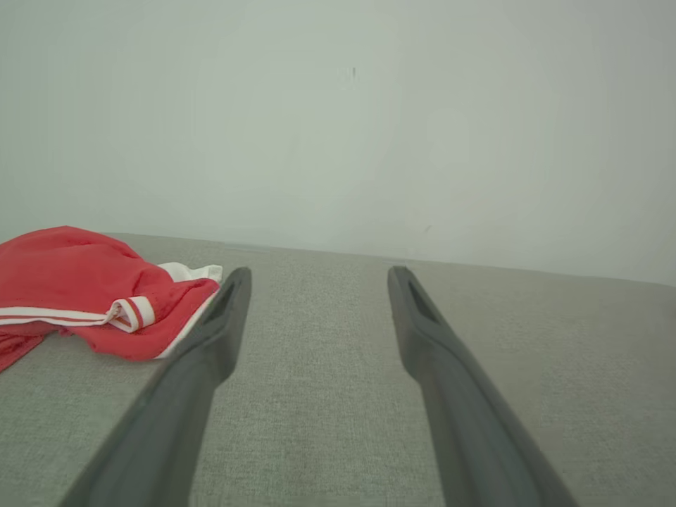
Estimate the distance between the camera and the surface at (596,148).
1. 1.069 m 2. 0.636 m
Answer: 2. 0.636 m
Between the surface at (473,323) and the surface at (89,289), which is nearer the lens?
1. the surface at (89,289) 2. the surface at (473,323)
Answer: 1. the surface at (89,289)
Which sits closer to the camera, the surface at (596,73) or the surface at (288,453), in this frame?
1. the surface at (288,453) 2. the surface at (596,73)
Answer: 1. the surface at (288,453)
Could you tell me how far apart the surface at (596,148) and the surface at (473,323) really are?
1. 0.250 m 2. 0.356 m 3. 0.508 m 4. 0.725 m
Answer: 3. 0.508 m
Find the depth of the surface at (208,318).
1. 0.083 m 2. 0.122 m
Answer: 1. 0.083 m
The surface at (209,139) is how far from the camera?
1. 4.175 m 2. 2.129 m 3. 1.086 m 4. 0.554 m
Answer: 4. 0.554 m
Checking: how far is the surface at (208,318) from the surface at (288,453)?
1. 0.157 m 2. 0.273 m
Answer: 1. 0.157 m
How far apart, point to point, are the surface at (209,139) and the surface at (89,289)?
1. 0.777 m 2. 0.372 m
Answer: 2. 0.372 m
